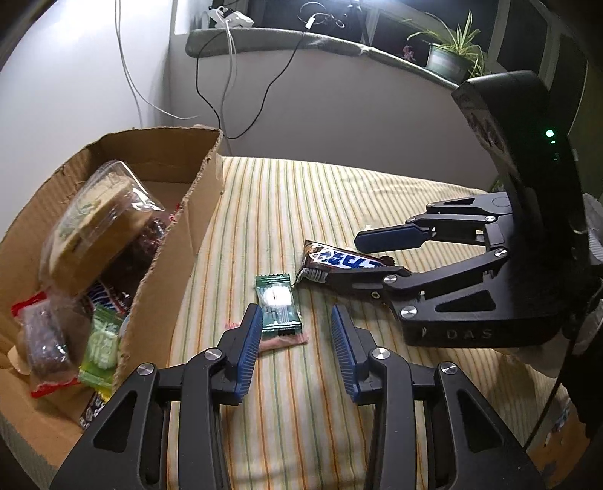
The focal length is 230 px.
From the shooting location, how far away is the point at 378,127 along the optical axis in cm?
53.6

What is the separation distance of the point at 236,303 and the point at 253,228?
6.9cm

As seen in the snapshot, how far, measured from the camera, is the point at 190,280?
15.1 cm

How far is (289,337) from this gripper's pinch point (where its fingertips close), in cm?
1.9

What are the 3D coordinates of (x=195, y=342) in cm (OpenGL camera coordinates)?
(-6.2, -5.5, -12.4)

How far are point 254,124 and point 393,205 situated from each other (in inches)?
17.39

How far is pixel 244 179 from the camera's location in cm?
23.2

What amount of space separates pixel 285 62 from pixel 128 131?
0.41 metres

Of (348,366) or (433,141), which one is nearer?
(348,366)

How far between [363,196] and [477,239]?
5.81 inches

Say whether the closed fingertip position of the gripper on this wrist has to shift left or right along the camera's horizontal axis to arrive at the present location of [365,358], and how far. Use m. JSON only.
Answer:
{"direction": "right", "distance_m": 0.024}

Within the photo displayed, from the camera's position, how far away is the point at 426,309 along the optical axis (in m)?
0.08

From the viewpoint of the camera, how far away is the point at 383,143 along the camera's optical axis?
57.3cm

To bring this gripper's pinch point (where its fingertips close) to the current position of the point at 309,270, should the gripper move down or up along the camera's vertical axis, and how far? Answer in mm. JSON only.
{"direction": "up", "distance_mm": 22}

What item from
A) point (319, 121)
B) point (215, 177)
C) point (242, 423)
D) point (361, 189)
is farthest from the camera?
point (319, 121)

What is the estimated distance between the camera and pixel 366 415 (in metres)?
0.11

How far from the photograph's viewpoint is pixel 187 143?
0.605ft

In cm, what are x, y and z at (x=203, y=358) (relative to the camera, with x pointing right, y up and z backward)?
(-3.5, -3.9, -7.5)

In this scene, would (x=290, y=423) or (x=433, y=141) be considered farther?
(x=433, y=141)

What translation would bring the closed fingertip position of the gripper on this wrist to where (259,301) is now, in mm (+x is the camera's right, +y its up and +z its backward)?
(-25, 2, -20)

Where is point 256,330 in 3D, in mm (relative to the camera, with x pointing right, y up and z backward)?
(-19, -37, -104)

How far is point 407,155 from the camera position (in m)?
0.60

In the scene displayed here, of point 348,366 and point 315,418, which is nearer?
point 348,366

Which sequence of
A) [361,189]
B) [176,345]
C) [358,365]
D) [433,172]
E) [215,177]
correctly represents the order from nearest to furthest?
[358,365] → [176,345] → [215,177] → [361,189] → [433,172]

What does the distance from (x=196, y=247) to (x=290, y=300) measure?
7.6 cm

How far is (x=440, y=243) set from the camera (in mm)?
222

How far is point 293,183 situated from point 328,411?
21.1 centimetres
